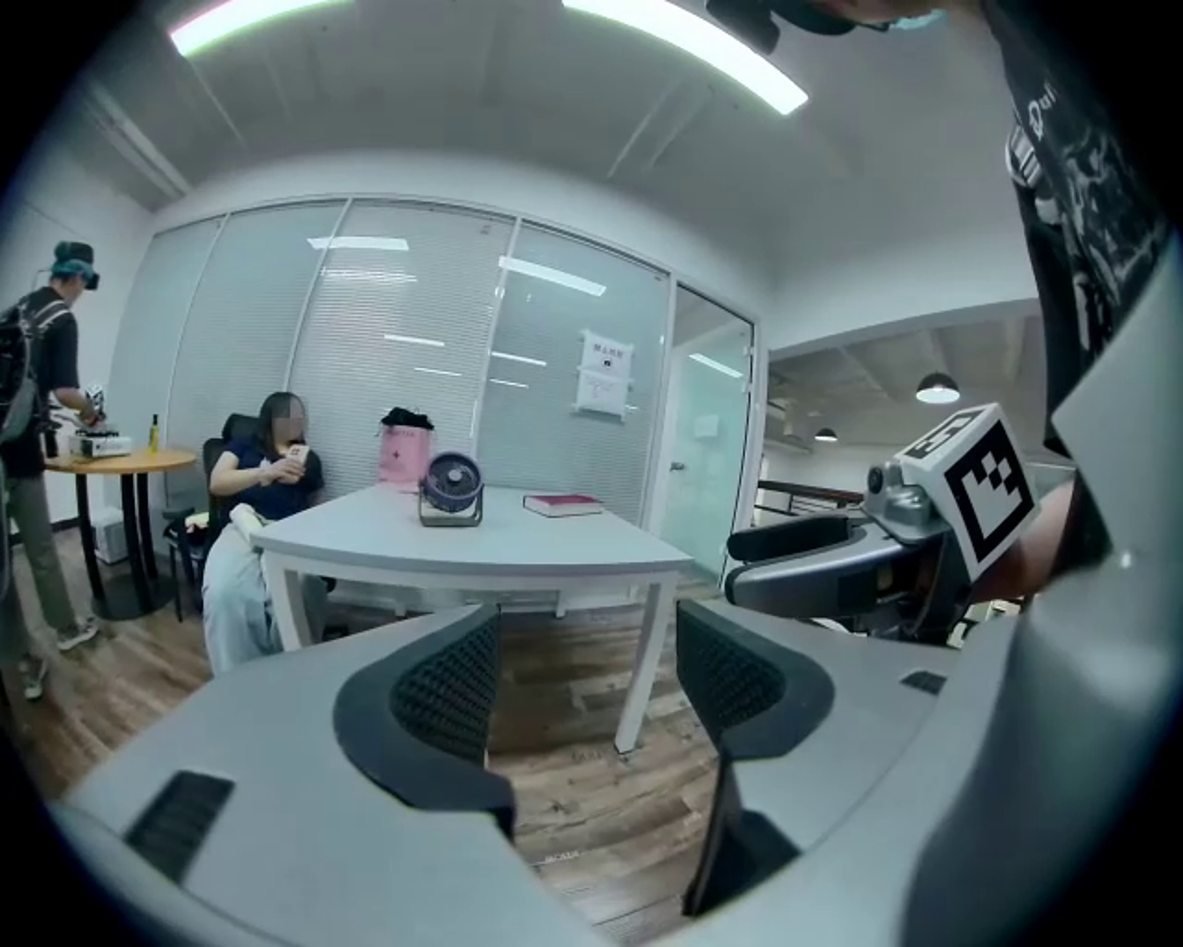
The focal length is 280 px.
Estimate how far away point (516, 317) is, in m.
1.442
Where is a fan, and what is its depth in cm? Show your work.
Position in the image: (453, 485)
Opposite edges: (420, 489), (483, 489)
Size in pixels = 483 - 420 = 63 px
Actual size ≈ 16.3 cm
Distance = focal length * actual size / size in pixels = 280 * 16.3 / 63 = 72.4 cm
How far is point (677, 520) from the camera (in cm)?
284.5
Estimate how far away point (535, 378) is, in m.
1.523
